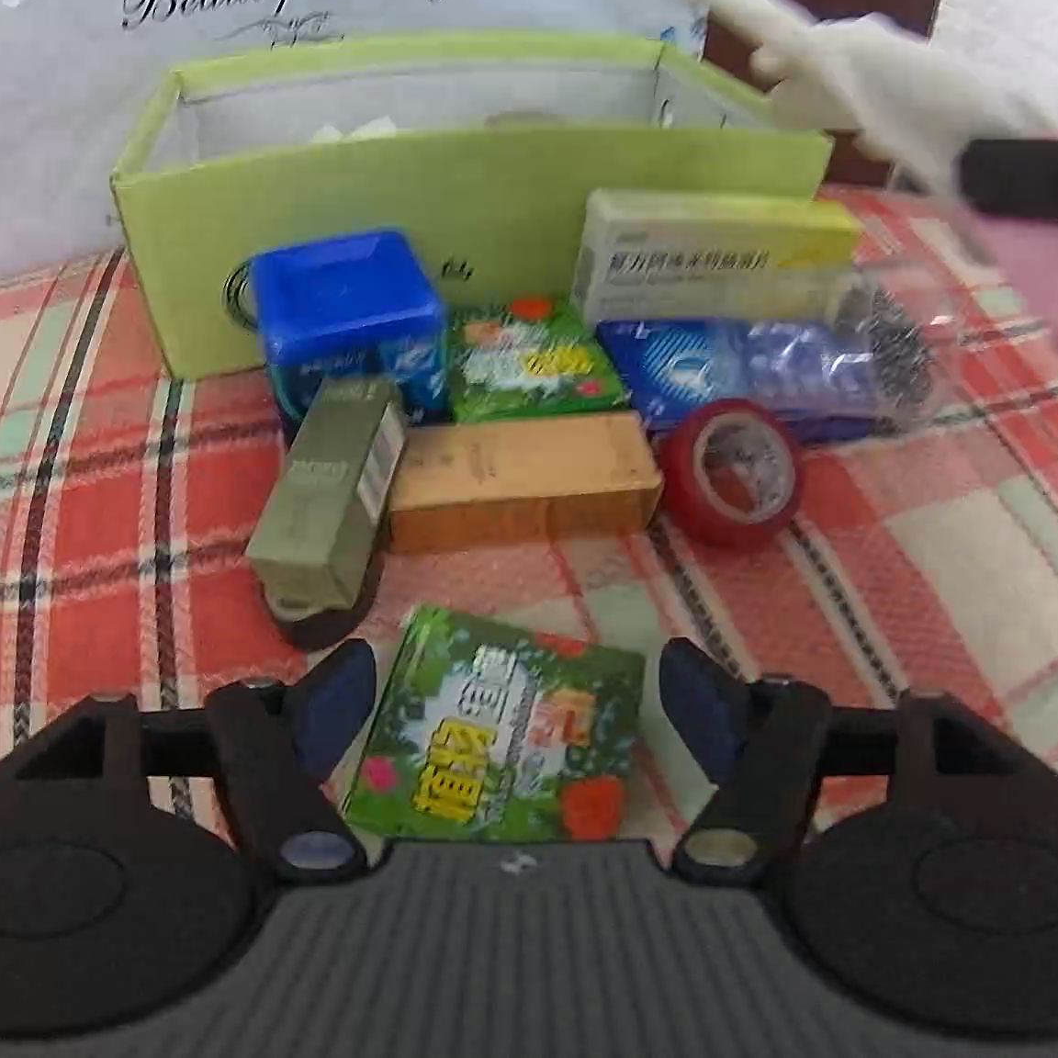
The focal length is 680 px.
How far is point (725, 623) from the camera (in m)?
0.20
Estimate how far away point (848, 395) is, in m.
0.25
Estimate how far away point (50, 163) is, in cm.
27.7
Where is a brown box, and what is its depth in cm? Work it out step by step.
Pixel: (561, 475)
Edge pixels: (517, 421), (528, 539)
Apparent span = sqrt((528 - 517)**2 + (539 - 421)**2) = 119 px
True span ~ 3.7 cm
Depth = focal length * true span / apparent span = 680 * 3.7 / 119 = 21.1 cm
